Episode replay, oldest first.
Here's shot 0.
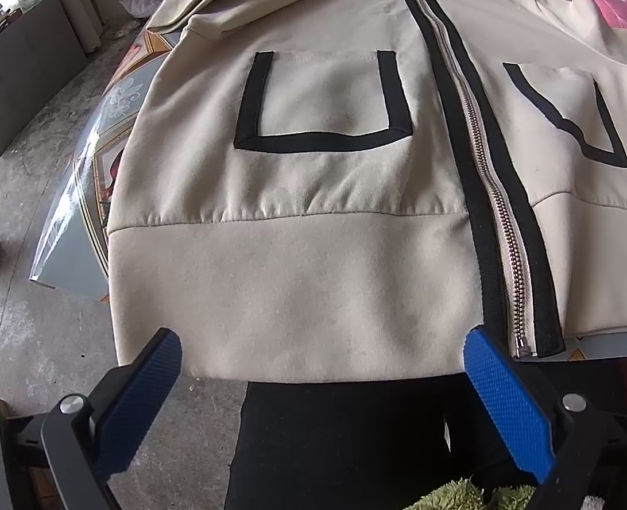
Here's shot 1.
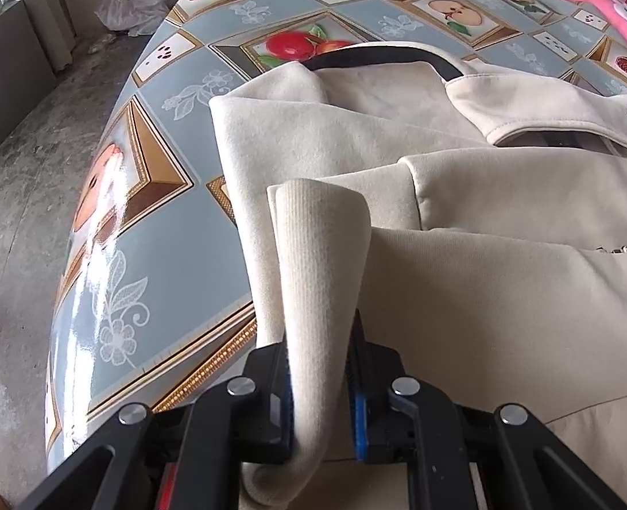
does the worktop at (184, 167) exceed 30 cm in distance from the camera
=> no
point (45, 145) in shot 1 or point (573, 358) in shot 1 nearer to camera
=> point (573, 358) in shot 1
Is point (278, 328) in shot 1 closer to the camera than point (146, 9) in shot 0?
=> yes
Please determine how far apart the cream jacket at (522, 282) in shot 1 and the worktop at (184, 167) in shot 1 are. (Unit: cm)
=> 18.7 cm
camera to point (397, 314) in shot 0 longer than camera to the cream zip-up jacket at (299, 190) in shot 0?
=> no
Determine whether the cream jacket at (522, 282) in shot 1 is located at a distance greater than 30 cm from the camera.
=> no
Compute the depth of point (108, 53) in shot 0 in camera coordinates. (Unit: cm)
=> 114.1 cm
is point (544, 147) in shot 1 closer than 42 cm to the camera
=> yes
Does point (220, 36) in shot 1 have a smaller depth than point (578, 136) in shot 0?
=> no
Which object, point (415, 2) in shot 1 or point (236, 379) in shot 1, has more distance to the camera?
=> point (415, 2) in shot 1
